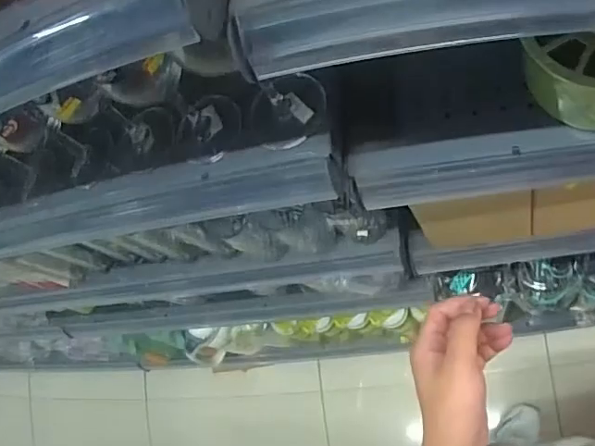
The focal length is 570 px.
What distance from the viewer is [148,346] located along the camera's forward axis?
4.390ft

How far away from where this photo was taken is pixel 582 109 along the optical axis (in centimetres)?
43.8

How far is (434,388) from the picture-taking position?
1.330ft

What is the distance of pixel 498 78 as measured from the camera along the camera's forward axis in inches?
19.30

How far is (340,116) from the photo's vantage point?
525 mm
